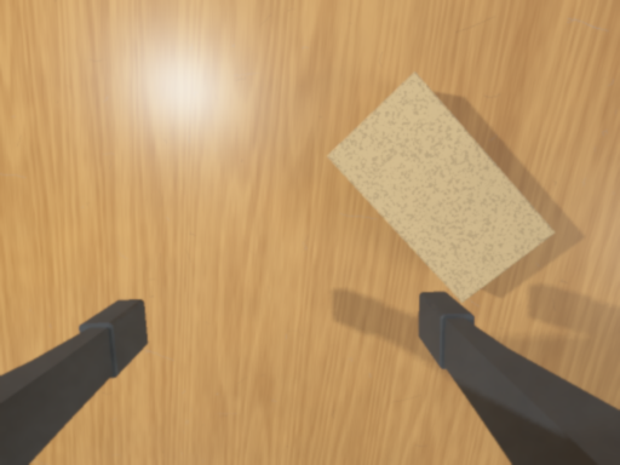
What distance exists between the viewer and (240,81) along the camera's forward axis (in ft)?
0.745

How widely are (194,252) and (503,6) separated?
8.90 inches

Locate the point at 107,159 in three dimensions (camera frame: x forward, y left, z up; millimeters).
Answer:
(247, 129, 47)

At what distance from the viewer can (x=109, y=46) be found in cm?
23.1

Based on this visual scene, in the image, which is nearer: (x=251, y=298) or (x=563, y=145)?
(x=563, y=145)

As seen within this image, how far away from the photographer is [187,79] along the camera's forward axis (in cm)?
23.0

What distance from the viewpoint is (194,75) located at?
0.229 metres

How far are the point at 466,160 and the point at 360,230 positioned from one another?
0.081 m

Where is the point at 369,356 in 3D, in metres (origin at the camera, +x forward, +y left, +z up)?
(0.259, -0.040, -0.082)

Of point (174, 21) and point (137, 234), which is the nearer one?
point (174, 21)

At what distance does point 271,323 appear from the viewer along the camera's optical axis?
261 mm

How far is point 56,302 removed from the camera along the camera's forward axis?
0.906 ft

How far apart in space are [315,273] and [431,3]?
165mm

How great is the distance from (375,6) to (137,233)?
0.199 metres

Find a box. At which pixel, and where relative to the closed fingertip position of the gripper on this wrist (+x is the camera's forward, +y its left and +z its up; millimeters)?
(440,189), offset (43, -70, 50)

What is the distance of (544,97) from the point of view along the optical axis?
211 millimetres

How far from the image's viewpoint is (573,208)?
0.731 feet

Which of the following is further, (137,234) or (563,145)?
(137,234)
